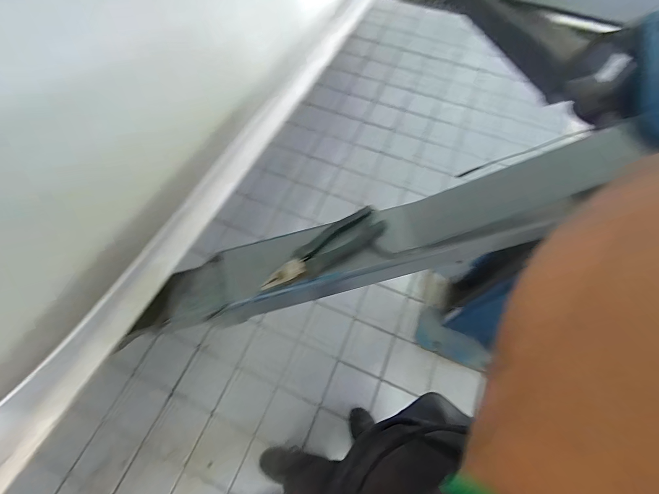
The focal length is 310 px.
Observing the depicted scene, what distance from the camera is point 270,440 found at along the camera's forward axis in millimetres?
1419

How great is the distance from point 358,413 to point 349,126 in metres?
1.822

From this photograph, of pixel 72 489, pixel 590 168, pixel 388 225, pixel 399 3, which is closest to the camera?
pixel 388 225

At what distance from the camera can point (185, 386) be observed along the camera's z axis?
1.432 meters

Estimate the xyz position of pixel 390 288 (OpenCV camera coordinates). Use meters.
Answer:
(0.337, 0.229, 1.673)

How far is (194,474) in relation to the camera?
1274 mm

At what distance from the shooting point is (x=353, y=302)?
1.633m

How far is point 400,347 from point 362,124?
1.543 m

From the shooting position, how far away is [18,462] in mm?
276

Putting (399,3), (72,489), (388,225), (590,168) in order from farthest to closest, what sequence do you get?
1. (399,3)
2. (72,489)
3. (590,168)
4. (388,225)

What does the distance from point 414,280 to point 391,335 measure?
321 millimetres

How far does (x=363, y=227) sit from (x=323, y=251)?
72mm

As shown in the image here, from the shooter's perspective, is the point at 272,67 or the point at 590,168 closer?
the point at 590,168

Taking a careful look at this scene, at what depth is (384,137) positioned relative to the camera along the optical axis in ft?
7.240

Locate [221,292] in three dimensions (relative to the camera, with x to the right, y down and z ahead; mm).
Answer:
(-164, 69, 463)

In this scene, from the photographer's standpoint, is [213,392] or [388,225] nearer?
[388,225]

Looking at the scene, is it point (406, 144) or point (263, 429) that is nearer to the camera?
point (263, 429)

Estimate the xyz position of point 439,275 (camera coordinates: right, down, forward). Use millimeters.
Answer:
(590, 154, 1632)

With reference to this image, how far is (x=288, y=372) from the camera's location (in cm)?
151.0

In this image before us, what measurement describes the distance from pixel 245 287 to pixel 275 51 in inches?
90.94

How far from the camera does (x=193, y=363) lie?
1464 millimetres

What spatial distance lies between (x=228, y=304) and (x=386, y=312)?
125.3 centimetres

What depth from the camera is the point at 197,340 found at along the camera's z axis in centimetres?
149.3
